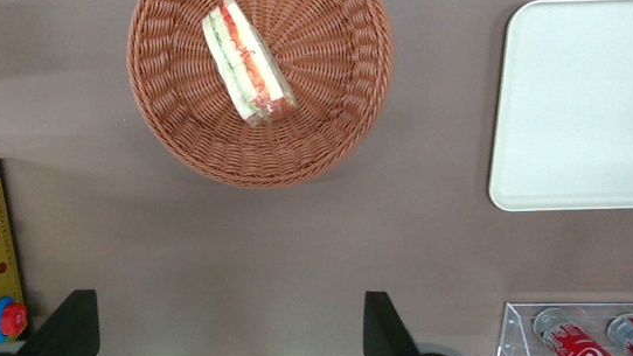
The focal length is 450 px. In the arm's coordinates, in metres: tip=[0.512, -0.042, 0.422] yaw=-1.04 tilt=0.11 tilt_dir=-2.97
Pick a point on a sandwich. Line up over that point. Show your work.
Sandwich: at (248, 61)
Spot straight below the gripper: (268, 106)
Error right in the picture ≈ -0.017 m
Error up in the picture ≈ 0.063 m
Picture right, in the arm's axes = (cos(yaw), sin(yaw)) = (cos(-1.04), sin(-1.04)) = (0.506, -0.862)
Picture up, in the arm's axes = (-sin(yaw), cos(yaw)) = (0.862, 0.506)
Move = error right × picture right + error up × picture up = -0.017 × (0.506, -0.862) + 0.063 × (0.862, 0.506) = (0.046, 0.047) m
Goal = tip + move = (0.512, -0.042) + (0.046, 0.047) = (0.558, 0.005) m
Distance to move = √(0.046² + 0.047²) = 0.066 m
Lined up before moving (within 0.02 m)? 0.066 ≥ 0.02, so no
